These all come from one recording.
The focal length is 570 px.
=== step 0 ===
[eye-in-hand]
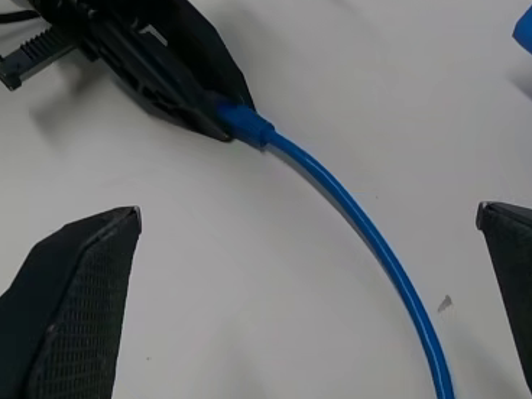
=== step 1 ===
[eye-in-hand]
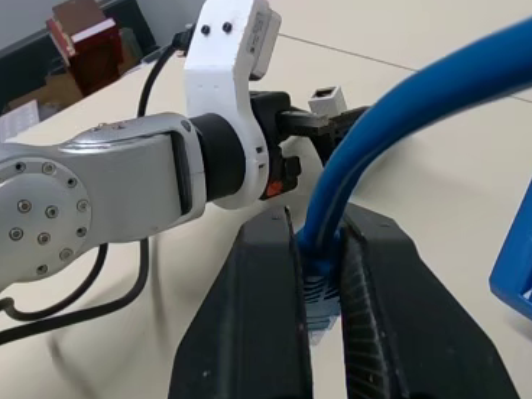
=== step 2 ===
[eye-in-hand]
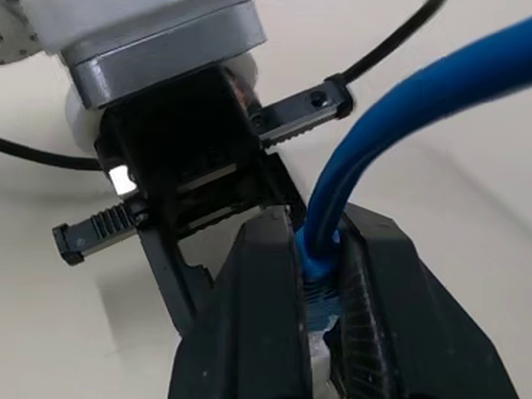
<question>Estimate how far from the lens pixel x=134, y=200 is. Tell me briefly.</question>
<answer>Roughly 6.5 inches.</answer>
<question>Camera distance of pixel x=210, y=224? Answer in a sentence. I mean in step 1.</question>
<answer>I'd estimate 14.4 inches.</answer>
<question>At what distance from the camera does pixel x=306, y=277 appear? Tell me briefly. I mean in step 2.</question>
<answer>Around 3.5 inches.</answer>
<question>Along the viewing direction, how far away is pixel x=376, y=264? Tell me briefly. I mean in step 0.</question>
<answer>Depth: 7.7 inches.</answer>
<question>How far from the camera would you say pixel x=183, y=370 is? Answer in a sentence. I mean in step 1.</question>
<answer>Its depth is about 2.6 inches.</answer>
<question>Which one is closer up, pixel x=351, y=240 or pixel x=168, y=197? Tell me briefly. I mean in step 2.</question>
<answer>Looks like pixel x=351, y=240.</answer>
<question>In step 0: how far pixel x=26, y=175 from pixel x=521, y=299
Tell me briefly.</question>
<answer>Approximately 7.8 inches.</answer>
